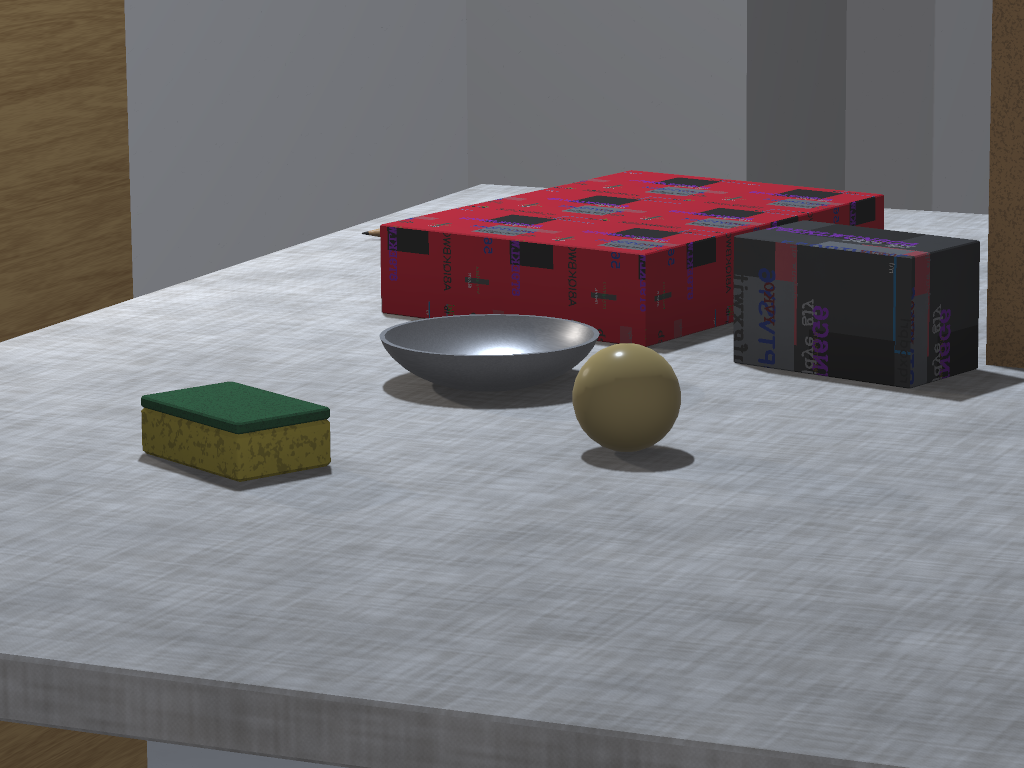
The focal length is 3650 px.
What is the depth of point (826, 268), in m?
2.083
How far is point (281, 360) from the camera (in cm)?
215.6
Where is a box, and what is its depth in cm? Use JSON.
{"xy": [600, 251], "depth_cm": 219.2}
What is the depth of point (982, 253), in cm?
250.0
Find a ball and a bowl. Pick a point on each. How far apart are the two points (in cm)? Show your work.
Ball: at (626, 397), depth ≈ 187.8 cm
Bowl: at (489, 336), depth ≈ 213.9 cm
Gap in the image plane ≈ 8.0 cm
Depth gap = 213.9 − 187.8 = 26.1 cm
Total distance = √(gap in the image plane² + depth gap²) = √(8.0² + 26.1²) = 27.3 cm
